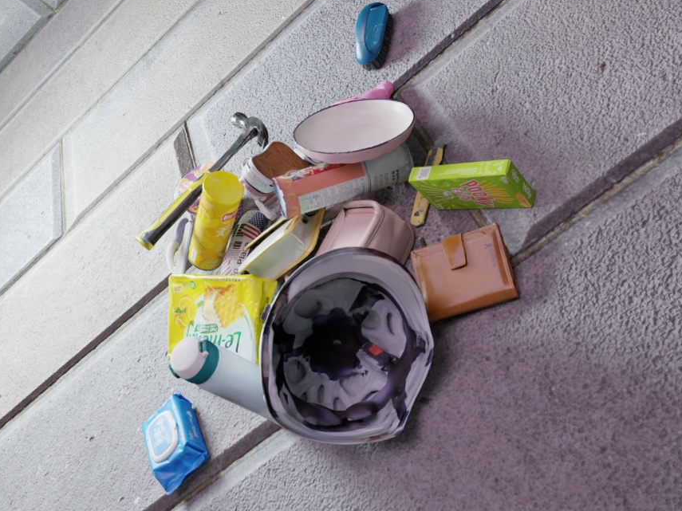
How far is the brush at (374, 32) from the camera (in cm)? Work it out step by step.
Opposite edges: (374, 2), (374, 69)
Physical size parallel to the image plane ~ 12.7 cm
Size in the image = 69 - 2 = 67 px
Focal length ~ 730 px
Distance from the camera = focal length * physical size / size in the image = 730 * 12.7 / 67 = 138.4 cm
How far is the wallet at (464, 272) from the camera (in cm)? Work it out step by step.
Opposite edges: (420, 289), (510, 261)
Physical size parallel to the image plane ~ 12.9 cm
Size in the image = sqrt((510 - 420)**2 + (289 - 261)**2) = 94 px
Distance from the camera = focal length * physical size / size in the image = 730 * 12.9 / 94 = 100.2 cm
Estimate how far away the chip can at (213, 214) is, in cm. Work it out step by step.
Opposite edges: (226, 171), (205, 270)
Physical size parallel to the image plane ~ 18.2 cm
Size in the image = sqrt((226 - 205)**2 + (270 - 171)**2) = 101 px
Distance from the camera = focal length * physical size / size in the image = 730 * 18.2 / 101 = 131.5 cm
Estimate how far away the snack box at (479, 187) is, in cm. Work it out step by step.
Opposite edges: (413, 187), (528, 183)
Physical size parallel to the image plane ~ 16.3 cm
Size in the image = sqrt((528 - 413)**2 + (187 - 183)**2) = 115 px
Distance from the camera = focal length * physical size / size in the image = 730 * 16.3 / 115 = 103.5 cm
